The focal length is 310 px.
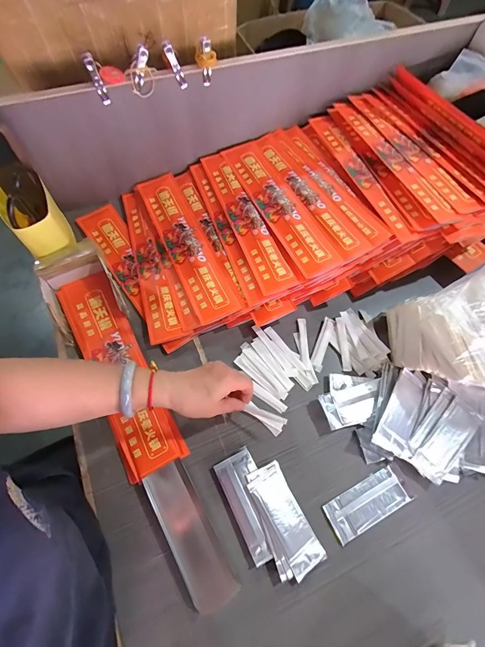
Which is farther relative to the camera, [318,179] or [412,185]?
[318,179]

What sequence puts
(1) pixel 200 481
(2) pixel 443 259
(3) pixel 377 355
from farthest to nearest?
(2) pixel 443 259, (3) pixel 377 355, (1) pixel 200 481

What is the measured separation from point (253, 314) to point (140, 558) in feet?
1.189

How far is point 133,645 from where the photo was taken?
35.1cm

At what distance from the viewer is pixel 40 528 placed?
247 millimetres

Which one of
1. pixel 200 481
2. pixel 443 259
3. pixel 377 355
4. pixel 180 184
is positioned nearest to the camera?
pixel 200 481

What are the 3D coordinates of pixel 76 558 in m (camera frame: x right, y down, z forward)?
(-0.152, 0.215, 0.282)

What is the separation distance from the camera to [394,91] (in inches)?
24.63

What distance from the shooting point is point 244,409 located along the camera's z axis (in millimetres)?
431

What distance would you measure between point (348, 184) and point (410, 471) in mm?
478

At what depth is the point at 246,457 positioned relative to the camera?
42.7cm

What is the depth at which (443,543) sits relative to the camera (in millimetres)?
404

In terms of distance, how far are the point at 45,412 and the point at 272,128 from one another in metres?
0.631

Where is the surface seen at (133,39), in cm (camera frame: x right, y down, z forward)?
(-18.1, -47.1, 51.1)

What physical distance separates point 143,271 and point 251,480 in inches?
14.99

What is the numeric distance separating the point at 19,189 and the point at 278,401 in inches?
18.70

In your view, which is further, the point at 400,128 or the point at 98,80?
the point at 400,128

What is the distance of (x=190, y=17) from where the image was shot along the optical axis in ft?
1.632

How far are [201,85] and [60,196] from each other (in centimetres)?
46.5

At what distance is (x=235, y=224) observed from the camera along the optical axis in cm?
54.5

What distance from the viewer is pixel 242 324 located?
0.523 meters

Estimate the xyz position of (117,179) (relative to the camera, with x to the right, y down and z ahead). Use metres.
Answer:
(-0.305, -0.350, 0.751)

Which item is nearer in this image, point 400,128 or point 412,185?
point 412,185
